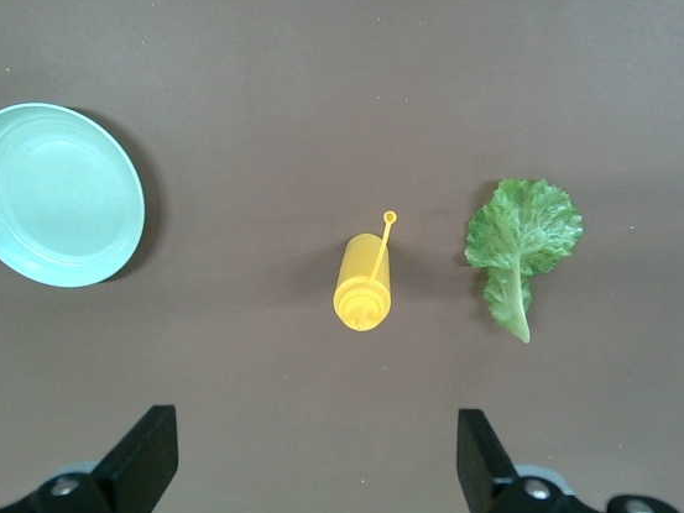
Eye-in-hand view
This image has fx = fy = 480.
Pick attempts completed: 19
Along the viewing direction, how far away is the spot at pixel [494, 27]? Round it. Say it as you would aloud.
forty-five centimetres
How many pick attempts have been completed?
19 pick attempts
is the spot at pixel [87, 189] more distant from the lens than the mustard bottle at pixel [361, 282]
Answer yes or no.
yes
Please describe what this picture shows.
The picture shows a pale green plate, a yellow squeeze bottle and a green lettuce leaf on a plain grey-brown surface, with two black gripper fingers at the lower edge.
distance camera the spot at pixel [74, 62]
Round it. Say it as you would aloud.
forty-nine centimetres
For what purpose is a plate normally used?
Holding or serving food
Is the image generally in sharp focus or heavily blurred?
Generally in sharp focus
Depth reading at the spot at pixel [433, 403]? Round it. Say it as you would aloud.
fifty-nine centimetres
